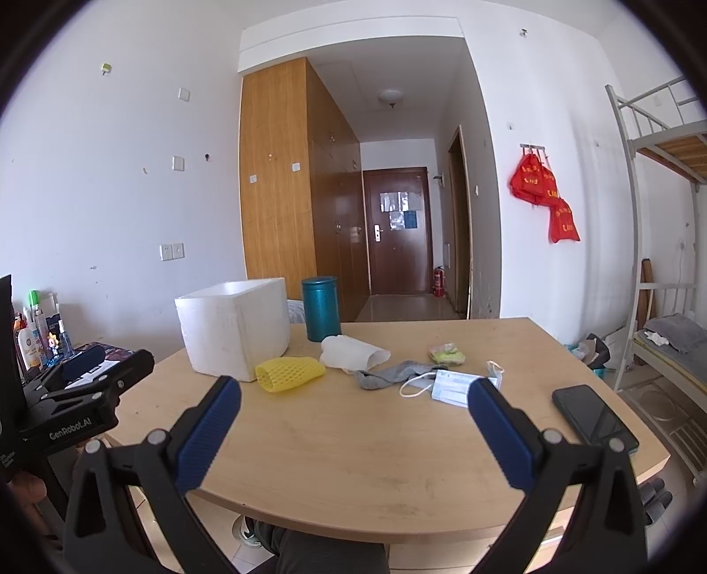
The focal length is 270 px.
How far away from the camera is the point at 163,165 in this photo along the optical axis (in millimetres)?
1088

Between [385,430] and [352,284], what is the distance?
9.202ft

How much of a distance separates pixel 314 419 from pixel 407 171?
13.985 ft

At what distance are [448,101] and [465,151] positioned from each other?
82.2 centimetres

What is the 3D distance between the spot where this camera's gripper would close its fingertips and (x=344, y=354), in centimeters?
35.9

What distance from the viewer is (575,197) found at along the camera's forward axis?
4.317 feet

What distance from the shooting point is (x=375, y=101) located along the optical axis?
2450 mm

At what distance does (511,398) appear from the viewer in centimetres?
33.5

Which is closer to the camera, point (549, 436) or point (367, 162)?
point (549, 436)

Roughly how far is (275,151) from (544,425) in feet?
6.98

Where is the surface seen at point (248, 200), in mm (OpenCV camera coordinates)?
(-809, -772, 1869)

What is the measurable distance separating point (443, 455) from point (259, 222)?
1988mm

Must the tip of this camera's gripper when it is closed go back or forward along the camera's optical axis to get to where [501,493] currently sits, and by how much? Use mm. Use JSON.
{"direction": "forward", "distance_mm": 54}

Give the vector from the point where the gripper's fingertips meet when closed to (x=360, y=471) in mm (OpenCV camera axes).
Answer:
(6, 146, 119)

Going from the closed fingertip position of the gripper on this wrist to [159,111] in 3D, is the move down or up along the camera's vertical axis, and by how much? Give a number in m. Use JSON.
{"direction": "up", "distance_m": 1.103}

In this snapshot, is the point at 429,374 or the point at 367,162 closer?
the point at 429,374

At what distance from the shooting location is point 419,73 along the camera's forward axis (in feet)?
6.00

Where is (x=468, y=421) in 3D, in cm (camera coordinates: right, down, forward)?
(14.9, 15.7, 30.7)

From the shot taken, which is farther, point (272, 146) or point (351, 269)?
point (351, 269)

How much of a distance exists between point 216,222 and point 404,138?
11.259ft

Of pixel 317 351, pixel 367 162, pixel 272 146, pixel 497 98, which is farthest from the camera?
pixel 367 162

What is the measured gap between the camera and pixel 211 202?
154.9cm

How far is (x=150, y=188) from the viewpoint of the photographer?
3.365 ft

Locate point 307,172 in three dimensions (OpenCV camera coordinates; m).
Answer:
(-0.331, -0.907, 1.752)

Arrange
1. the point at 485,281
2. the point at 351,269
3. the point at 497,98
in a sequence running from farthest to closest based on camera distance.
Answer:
the point at 351,269 → the point at 485,281 → the point at 497,98

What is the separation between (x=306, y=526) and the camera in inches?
7.21

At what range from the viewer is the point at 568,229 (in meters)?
1.31
